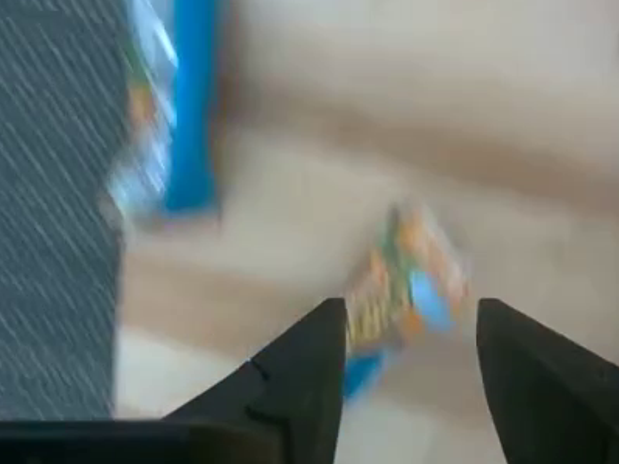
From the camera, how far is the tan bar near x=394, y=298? The camera is separated from the tan bar near x=394, y=298 by 0.178 m.
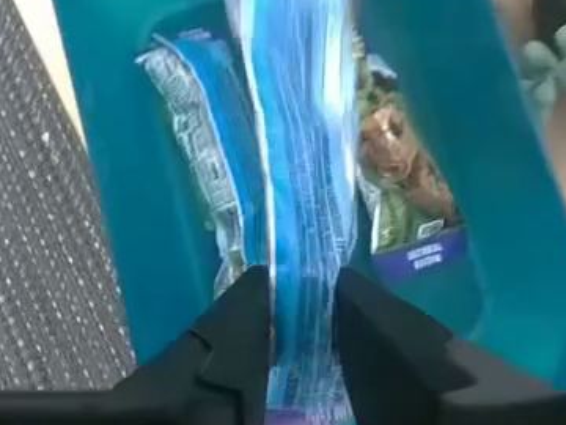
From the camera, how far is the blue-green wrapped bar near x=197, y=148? The camera is separated from the blue-green wrapped bar near x=197, y=148 by 0.190 m.
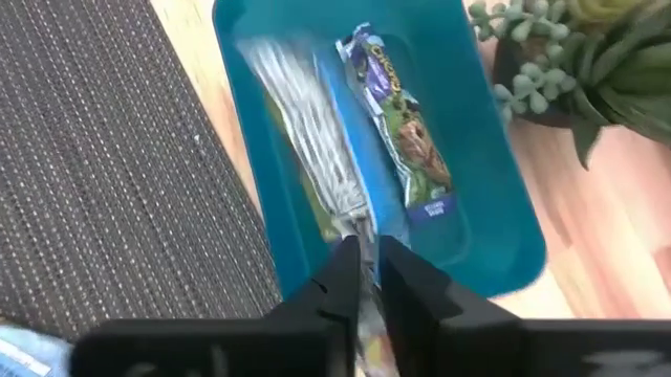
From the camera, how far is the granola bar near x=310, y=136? The camera is separated from the granola bar near x=310, y=136 by 0.203 m.
